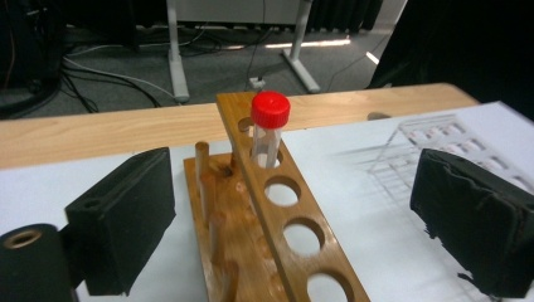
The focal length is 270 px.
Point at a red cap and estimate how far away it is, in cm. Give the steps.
Location: (271, 106)
Endpoints: (252, 107), (289, 111)
Apparent size = √((289 − 252)² + (111 − 107)²) = 37 px
Physical size ≈ 1.9 cm
Depth = focal length × physical size / apparent size = 270 × 1.9 / 37 = 13.9 cm
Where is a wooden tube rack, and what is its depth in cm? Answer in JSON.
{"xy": [256, 271], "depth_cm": 19.8}
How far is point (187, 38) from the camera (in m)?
1.810
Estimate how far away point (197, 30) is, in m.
1.900
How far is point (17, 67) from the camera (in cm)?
107.4
